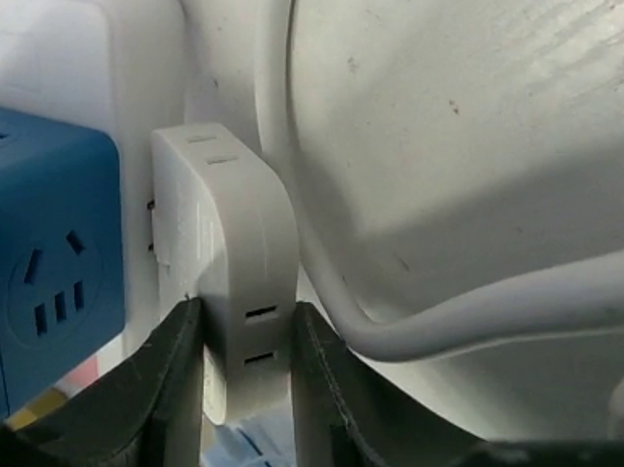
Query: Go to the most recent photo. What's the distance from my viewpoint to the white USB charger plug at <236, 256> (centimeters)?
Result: 13 cm
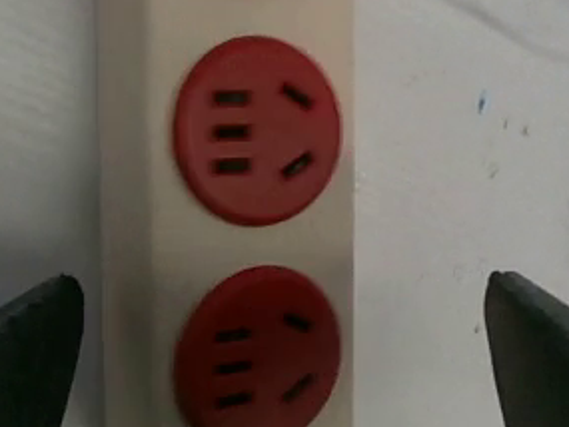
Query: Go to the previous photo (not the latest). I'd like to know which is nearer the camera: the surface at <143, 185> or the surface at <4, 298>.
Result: The surface at <4, 298>
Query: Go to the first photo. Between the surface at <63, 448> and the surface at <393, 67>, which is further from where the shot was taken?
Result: The surface at <393, 67>
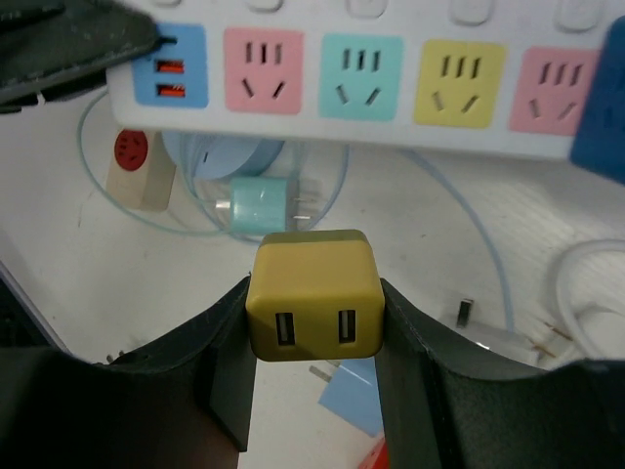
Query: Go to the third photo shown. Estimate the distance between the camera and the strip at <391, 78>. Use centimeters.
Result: 16 cm
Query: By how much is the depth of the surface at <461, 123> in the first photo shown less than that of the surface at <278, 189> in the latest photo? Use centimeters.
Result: 16 cm
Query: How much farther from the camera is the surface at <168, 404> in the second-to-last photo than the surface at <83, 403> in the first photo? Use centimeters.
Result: 6 cm
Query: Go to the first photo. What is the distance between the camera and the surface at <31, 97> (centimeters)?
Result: 16 cm
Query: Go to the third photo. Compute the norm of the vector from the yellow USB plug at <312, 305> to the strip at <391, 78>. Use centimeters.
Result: 10 cm
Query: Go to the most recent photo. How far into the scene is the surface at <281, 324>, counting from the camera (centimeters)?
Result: 11 cm
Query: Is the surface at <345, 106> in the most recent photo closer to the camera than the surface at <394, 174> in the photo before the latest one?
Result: Yes
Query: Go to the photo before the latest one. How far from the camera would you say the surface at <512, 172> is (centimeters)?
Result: 22 cm
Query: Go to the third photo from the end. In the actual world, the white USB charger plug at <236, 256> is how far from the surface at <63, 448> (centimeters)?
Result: 6 cm
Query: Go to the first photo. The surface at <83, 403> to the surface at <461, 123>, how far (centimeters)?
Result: 7 cm
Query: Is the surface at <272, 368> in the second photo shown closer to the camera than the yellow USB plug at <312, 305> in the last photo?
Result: No
